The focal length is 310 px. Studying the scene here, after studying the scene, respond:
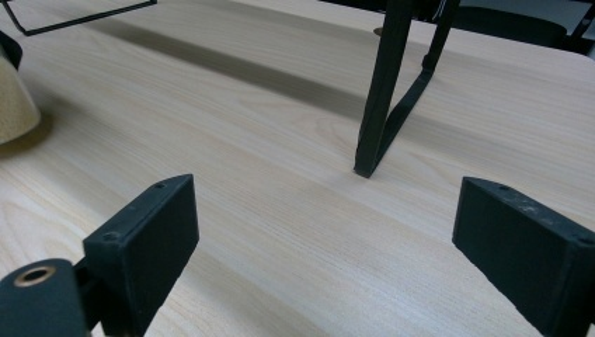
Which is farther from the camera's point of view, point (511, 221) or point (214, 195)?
point (214, 195)

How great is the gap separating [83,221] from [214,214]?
0.086m

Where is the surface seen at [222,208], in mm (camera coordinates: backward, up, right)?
(-217, -29, -53)

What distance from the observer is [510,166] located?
26.1 centimetres

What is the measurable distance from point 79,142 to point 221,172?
135 millimetres

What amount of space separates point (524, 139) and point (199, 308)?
0.318 meters

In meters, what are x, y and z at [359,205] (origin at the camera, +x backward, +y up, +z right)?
(-0.223, -0.027, 0.046)

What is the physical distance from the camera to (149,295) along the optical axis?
0.066 m

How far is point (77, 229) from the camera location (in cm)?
19.8

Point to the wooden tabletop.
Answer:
[281,141]

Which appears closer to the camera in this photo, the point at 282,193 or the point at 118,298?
the point at 118,298

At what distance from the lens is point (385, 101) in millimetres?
200

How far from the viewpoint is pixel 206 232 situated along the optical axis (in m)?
0.201

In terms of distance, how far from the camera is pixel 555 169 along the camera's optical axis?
0.261 meters

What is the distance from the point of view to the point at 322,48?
0.453 m

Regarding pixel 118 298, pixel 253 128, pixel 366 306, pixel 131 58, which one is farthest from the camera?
pixel 131 58

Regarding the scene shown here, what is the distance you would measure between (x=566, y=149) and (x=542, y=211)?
284mm

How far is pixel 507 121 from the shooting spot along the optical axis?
0.318 m
